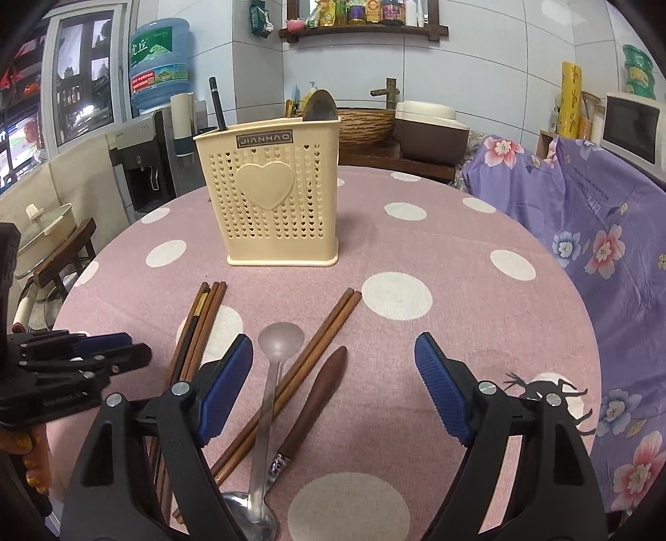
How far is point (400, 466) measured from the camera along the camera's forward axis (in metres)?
0.12

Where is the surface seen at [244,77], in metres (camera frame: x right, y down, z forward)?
(-0.354, -0.760, 0.761)

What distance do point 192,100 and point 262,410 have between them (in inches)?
36.55

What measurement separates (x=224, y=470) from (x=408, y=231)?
341 millimetres

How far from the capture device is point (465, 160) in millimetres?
675

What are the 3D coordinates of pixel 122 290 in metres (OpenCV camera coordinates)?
(-0.277, 0.029, 0.250)

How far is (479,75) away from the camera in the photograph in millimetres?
746

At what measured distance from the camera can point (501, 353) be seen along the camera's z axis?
0.18m

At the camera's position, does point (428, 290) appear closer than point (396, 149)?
Yes

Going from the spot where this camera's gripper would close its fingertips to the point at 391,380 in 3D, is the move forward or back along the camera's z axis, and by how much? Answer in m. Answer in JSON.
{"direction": "forward", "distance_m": 0.043}

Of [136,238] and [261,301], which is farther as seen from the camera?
[136,238]

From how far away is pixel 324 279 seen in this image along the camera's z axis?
26.6 centimetres

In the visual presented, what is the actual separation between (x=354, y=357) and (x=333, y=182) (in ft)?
0.51

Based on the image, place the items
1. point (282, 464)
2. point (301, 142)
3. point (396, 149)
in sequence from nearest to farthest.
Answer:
point (282, 464)
point (301, 142)
point (396, 149)

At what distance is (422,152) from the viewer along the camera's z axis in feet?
2.15

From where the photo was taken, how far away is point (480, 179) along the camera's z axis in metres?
0.62

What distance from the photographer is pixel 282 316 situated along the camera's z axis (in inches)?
8.89

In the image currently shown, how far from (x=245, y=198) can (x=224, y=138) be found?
64 mm

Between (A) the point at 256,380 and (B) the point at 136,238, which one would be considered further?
(B) the point at 136,238

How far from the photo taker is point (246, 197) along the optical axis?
0.23 m

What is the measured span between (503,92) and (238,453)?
1.37 m

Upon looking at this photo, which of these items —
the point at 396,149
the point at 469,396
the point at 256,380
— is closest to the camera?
the point at 469,396

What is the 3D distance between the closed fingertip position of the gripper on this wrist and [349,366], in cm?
6.7

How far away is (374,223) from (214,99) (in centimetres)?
27.4

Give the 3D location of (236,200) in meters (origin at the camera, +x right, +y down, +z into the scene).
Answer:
(-0.098, -0.069, 0.240)

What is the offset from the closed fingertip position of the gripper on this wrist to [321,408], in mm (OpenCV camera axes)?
(-10, 58, 25)

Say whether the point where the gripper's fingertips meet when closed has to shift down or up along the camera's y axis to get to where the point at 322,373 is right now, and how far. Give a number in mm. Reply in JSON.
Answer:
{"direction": "down", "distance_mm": 37}
